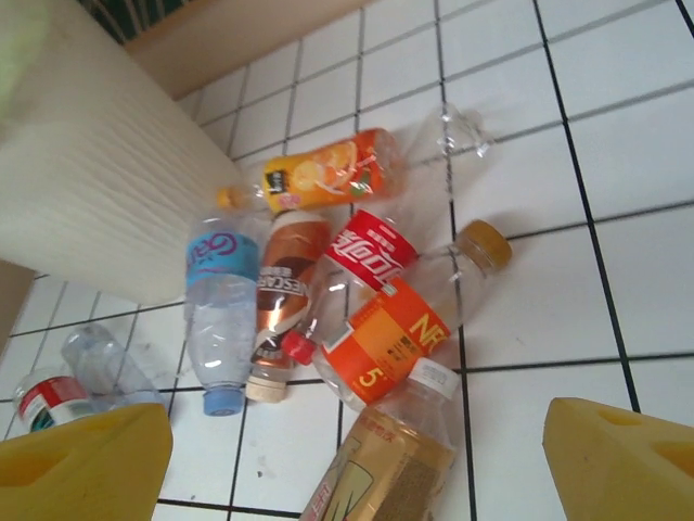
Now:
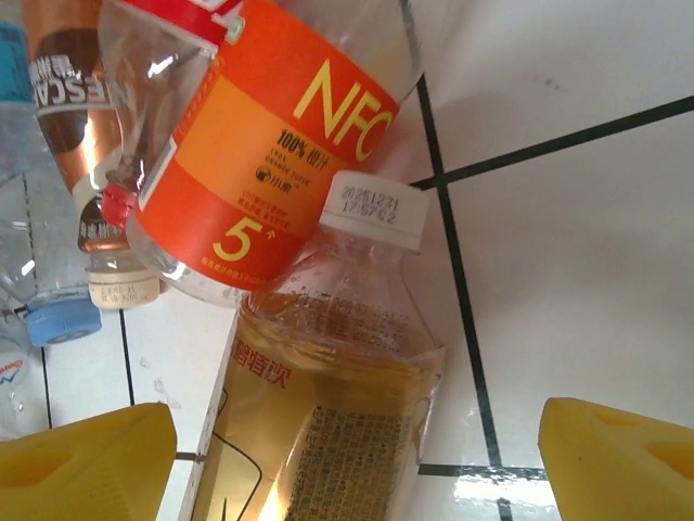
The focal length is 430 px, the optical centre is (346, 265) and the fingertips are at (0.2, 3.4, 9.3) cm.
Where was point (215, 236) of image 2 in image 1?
[361, 372]
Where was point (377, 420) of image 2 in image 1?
[427, 468]
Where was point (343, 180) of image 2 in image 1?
[423, 361]
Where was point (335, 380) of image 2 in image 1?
[414, 443]
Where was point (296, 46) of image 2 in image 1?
[416, 303]
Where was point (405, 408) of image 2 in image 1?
[439, 465]
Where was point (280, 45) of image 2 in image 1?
[410, 302]
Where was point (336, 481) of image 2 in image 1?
[405, 492]
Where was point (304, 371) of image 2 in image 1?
[402, 437]
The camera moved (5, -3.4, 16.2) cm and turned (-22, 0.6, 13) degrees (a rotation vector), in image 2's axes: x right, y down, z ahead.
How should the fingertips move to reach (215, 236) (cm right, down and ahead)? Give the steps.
Same point in image 1: (361, 372)
Lens distortion: small
With the camera's turn undone = (361, 372) rotated by (22, -0.6, -13) degrees = (361, 200)
Disparity in x = 361 − 215 = 146 px
Pixels from centre = 361 − 346 = 15 px
Depth = (focal length × move right − pixels from centre × move ahead) ÷ disparity = (430 × 5 − 15 × 16.2) ÷ 146 = (2150 − 243) ÷ 146 = 1907 ÷ 146 = 13.1 cm
Right of the camera = (x − centre x) × depth ÷ focal length = (215 − 346) × 13.1 ÷ 430 = -4.0 cm
Down from the camera = (y − centre y) × depth ÷ focal length = (236 − 265) × 13.1 ÷ 430 = -0.9 cm
From the fingertips = (right, down, depth) − fingertips = (-4.0, -0.9, 13.1) − (0.2, 3.4, 9.3) = (-4.2, -4.3, 3.8) cm
Between the fingers? no
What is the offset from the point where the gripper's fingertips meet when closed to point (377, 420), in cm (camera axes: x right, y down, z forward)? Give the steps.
Same point in image 1: (427, 468)
Lens distortion: small
With the camera's turn undone = (427, 468) rotated by (22, -0.6, -13) degrees = (437, 270)
Disparity in y = 270 − 420 = -150 px
Pixels from centre = 270 − 265 = 5 px
Depth = (focal length × move down − pixels from centre × move ahead) ÷ disparity = (430 × (-3.4) − 5 × 16.2) ÷ (-150) = (-1462 − 81) ÷ (-150) = -1543 ÷ (-150) = 10.3 cm
Right of the camera = (x − centre x) × depth ÷ focal length = (377 − 346) × 10.3 ÷ 430 = 0.7 cm
Down from the camera = (y − centre y) × depth ÷ focal length = (420 − 265) × 10.3 ÷ 430 = 3.7 cm
From the fingertips = (right, down, depth) − fingertips = (0.7, 3.7, 10.3) − (0.2, 3.4, 9.3) = (0.5, 0.3, 1.0) cm
Between the fingers? maybe
